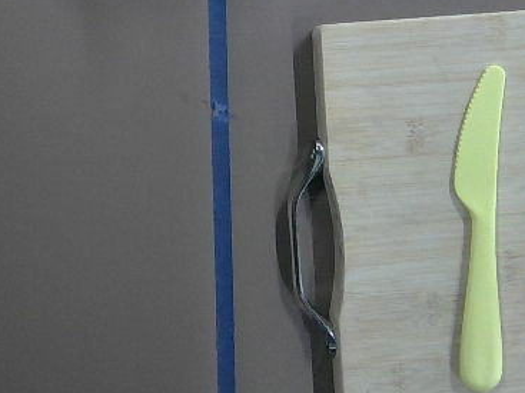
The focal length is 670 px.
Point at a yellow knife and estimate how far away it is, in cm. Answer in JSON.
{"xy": [479, 133], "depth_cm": 35.9}
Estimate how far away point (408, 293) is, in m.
0.361
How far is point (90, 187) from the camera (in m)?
0.365
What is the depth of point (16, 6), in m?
0.362
